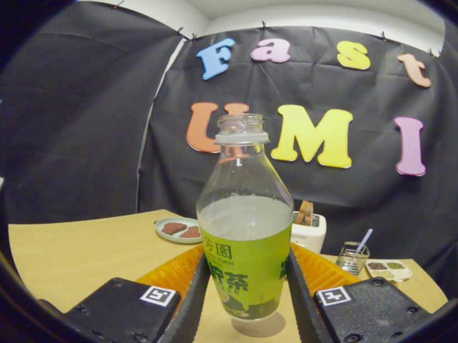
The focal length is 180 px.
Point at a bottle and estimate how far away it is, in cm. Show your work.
Position in the image: (246, 201)
Opposite edges: (199, 228), (293, 209)
Size in pixels = √((293 - 199)² + (228 - 209)²) = 96 px
Physical size ≈ 5.9 cm
Distance from the camera = focal length × physical size / size in pixels = 180 × 5.9 / 96 = 11.1 cm
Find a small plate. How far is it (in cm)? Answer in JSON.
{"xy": [188, 221], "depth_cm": 68.5}
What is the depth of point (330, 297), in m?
0.061
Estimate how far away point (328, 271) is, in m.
0.092
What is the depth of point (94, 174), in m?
0.713
